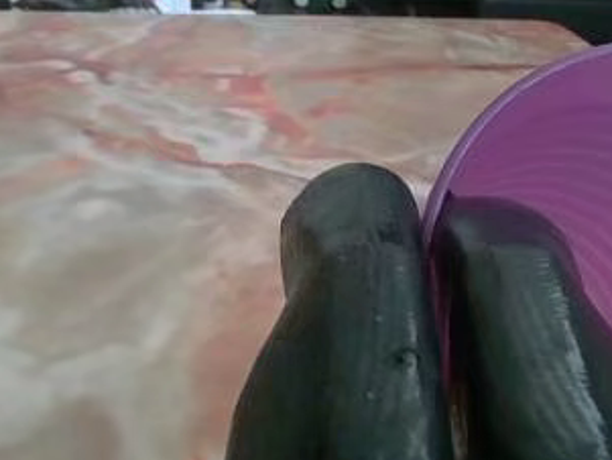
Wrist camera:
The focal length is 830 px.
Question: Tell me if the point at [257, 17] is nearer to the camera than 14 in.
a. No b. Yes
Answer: a.

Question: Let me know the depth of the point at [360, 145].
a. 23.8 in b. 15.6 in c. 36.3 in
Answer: a.

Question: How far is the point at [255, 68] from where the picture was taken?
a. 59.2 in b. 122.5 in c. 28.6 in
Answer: c.

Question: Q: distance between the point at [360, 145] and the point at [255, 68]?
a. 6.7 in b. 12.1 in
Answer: a.

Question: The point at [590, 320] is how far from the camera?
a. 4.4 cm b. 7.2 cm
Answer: b.

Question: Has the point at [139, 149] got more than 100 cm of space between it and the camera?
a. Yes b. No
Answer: b.

